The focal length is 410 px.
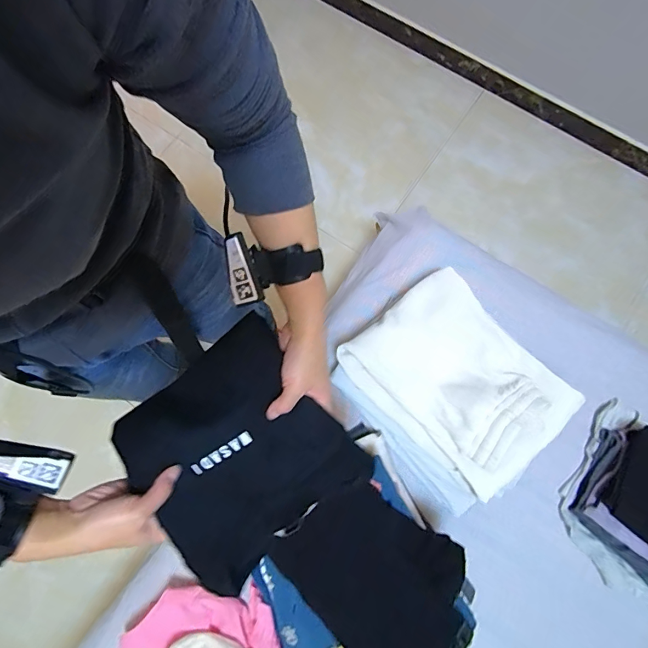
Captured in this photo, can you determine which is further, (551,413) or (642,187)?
(642,187)

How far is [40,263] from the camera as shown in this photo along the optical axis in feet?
0.767

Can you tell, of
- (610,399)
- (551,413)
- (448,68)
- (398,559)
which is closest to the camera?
(398,559)

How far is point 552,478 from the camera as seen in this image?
2.447 feet

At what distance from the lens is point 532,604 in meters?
0.706

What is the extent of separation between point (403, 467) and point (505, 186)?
1.149 metres

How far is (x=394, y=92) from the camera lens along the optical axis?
5.344 feet

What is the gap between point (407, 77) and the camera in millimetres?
1657

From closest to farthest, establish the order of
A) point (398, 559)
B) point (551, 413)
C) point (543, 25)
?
point (398, 559) < point (551, 413) < point (543, 25)

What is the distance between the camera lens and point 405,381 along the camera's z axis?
702mm

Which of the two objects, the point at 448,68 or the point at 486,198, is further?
the point at 448,68

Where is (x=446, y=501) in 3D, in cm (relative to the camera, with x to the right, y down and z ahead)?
(21.2, 30.7, 71.8)

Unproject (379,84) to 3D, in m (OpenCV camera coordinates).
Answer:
(0.220, -0.947, 1.642)

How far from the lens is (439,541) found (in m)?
0.607

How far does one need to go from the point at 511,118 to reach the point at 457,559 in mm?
1536

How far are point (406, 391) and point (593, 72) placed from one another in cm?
131.3

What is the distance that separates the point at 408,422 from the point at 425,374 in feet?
0.283

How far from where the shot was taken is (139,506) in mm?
394

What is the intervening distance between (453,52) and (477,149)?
38.0cm

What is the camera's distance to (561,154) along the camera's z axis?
58.29 inches

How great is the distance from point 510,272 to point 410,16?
127.5 cm

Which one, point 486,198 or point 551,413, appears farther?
point 486,198

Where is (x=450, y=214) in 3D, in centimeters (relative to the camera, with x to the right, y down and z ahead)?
(44.6, -38.6, 146.3)
